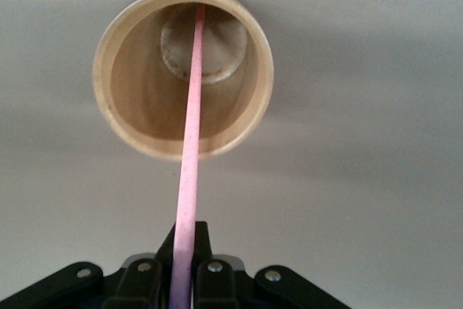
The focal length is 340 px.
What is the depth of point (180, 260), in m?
0.127
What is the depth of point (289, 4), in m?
0.261
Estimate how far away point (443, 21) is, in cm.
26.1
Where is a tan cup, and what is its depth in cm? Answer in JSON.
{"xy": [142, 93], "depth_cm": 20.4}
